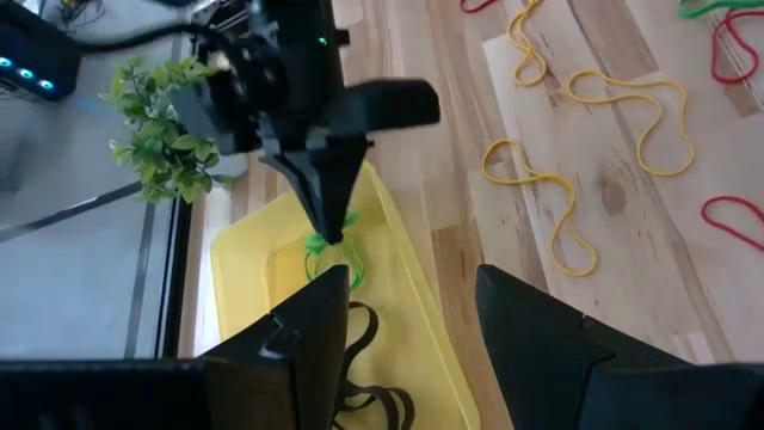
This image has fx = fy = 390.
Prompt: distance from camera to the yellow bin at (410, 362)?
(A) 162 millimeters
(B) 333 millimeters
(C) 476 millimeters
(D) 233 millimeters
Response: (B) 333 millimeters

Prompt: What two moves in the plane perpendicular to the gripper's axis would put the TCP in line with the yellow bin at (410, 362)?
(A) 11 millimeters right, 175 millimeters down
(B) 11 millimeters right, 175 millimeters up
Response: (A) 11 millimeters right, 175 millimeters down

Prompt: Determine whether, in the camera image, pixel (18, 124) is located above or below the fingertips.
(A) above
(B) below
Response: (A) above

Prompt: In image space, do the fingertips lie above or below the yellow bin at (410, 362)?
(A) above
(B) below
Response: (A) above

